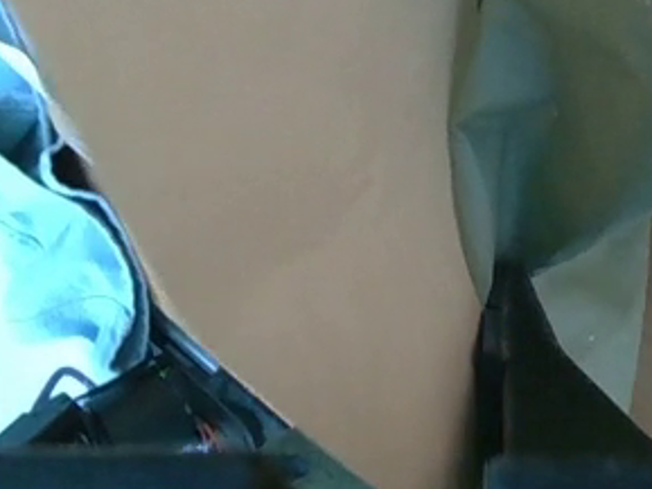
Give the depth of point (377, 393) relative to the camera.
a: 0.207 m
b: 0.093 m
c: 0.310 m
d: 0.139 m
b
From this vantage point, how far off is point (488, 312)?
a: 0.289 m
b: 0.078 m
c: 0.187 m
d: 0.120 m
d
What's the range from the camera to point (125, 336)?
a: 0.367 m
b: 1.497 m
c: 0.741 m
c
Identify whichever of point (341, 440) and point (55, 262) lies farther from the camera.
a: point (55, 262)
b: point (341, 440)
a
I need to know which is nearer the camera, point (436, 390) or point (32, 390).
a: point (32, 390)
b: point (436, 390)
b
